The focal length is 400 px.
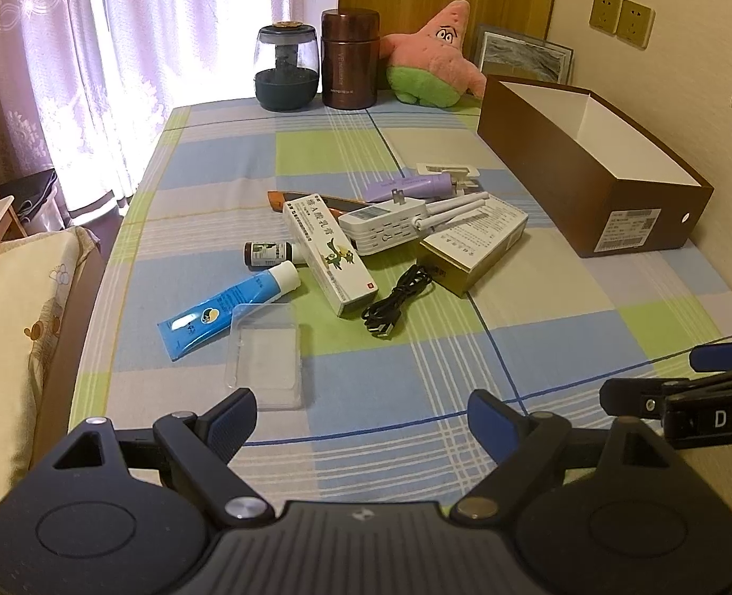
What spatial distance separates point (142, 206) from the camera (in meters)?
0.463

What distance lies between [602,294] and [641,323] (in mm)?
59

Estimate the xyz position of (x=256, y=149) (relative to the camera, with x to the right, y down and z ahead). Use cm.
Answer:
(-17.1, -23.2, 57.3)

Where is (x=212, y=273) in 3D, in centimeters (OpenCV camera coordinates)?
(-15.9, -2.5, 38.9)

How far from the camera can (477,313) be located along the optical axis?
14.81 inches

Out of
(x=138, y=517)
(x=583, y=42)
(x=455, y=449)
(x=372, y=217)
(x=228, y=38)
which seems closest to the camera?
(x=138, y=517)

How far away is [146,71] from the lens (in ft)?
4.141

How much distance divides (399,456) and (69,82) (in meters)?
1.863

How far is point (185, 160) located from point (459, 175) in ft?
1.345

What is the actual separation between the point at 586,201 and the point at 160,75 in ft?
5.401

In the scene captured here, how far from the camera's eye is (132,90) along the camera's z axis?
1287 mm

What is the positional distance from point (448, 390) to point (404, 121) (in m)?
0.530

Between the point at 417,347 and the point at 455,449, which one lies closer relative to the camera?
the point at 455,449

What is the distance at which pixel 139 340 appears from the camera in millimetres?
325

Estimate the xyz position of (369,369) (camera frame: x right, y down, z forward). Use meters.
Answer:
(0.003, 0.060, 0.327)

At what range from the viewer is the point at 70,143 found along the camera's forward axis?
4.377ft

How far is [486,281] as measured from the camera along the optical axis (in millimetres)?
406

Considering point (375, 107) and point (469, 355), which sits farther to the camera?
point (375, 107)

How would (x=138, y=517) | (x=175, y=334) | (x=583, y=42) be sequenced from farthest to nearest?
(x=583, y=42)
(x=175, y=334)
(x=138, y=517)

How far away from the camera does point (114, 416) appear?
0.895 feet

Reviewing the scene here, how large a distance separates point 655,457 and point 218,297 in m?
0.356

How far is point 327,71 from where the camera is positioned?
2.170 feet

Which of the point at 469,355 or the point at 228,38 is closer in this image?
the point at 469,355
